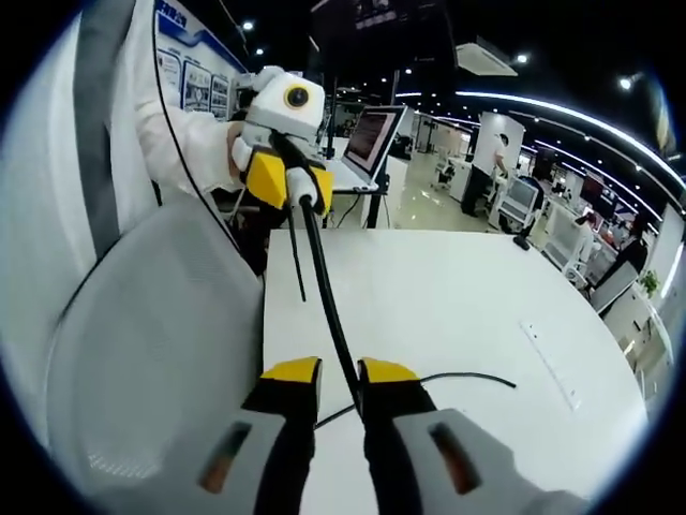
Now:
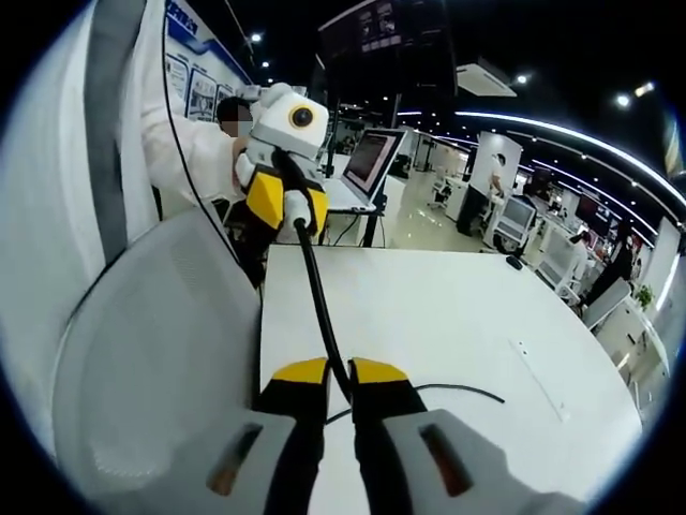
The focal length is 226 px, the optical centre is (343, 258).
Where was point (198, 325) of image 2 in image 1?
[197, 316]
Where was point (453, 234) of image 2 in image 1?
[458, 215]
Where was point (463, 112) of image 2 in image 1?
[464, 92]
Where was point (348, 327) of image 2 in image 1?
[355, 311]
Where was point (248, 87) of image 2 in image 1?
[243, 75]
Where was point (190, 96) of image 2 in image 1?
[184, 88]
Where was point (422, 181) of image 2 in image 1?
[425, 162]
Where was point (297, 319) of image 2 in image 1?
[301, 304]
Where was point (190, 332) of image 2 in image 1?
[188, 324]
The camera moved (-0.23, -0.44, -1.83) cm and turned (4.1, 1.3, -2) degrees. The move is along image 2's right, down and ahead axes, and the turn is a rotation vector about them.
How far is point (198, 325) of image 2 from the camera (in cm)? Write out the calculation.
Match in image 1: (197, 316)
Lens distortion: too large to triangulate
Estimated depth ≈ 25.0 cm
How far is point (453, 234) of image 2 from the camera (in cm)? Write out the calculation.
Match in image 1: (458, 215)
Lens distortion: too large to triangulate
Estimated depth ≈ 330.0 cm
